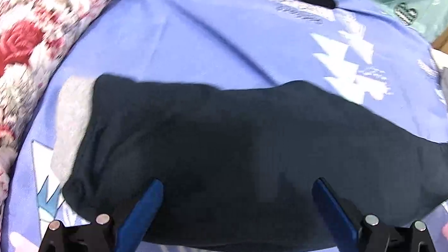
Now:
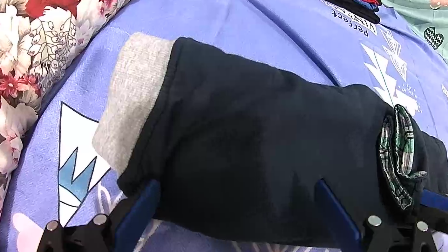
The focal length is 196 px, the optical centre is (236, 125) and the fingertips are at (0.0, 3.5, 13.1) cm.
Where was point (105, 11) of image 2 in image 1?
[55, 55]
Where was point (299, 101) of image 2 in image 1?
[213, 111]
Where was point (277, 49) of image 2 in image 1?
[208, 58]
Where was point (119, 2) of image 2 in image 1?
[68, 41]
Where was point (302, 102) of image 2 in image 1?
[216, 112]
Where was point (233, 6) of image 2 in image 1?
[168, 23]
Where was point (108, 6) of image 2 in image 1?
[57, 50]
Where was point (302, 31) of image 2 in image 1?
[238, 34]
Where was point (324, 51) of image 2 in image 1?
[261, 50]
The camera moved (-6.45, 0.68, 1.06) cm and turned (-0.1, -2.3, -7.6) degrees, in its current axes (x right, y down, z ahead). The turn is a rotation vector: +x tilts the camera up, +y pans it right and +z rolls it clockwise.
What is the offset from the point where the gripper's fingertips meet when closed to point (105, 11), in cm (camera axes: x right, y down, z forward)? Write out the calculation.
Match in image 1: (55, 55)
Lens distortion: too large to triangulate
Depth ≈ 15.7 cm
Right of the camera ≈ -14.8 cm
Down from the camera ≈ -12.9 cm
From the fingertips = (right, down, depth) − fingertips = (-14.8, -12.9, 15.7) − (0.0, 3.5, 13.1) = (-14.8, -16.4, 2.6) cm
Between the fingers? no
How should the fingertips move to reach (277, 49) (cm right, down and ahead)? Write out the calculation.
Match in image 1: (208, 58)
Lens distortion: too large to triangulate
Depth ≈ 22.4 cm
Right of the camera ≈ 5.1 cm
Down from the camera ≈ -9.3 cm
From the fingertips = (right, down, depth) − fingertips = (5.1, -9.3, 22.4) − (0.0, 3.5, 13.1) = (5.1, -12.8, 9.3) cm
Between the fingers? no
